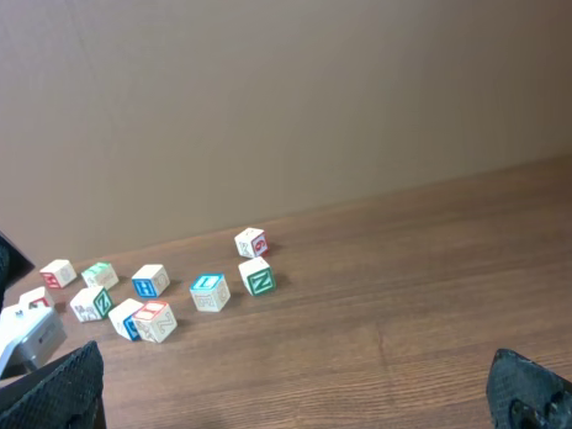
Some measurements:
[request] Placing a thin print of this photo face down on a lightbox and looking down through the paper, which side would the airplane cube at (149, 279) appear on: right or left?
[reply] Right
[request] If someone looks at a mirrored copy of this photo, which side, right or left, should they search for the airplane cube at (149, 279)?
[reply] Right
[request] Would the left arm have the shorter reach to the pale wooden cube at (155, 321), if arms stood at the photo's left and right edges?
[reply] Yes
